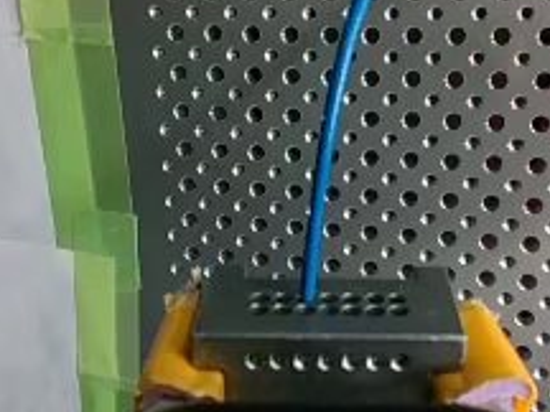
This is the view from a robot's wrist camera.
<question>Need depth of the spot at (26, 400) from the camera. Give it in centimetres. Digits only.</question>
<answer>50.5</answer>
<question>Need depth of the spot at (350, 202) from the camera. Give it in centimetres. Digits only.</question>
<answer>39.1</answer>
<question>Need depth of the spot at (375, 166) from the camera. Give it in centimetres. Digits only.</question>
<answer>38.2</answer>
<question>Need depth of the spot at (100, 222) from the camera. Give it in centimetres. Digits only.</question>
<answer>43.9</answer>
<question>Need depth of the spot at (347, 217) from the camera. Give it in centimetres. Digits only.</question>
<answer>39.6</answer>
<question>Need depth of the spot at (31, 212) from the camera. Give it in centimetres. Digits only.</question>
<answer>45.2</answer>
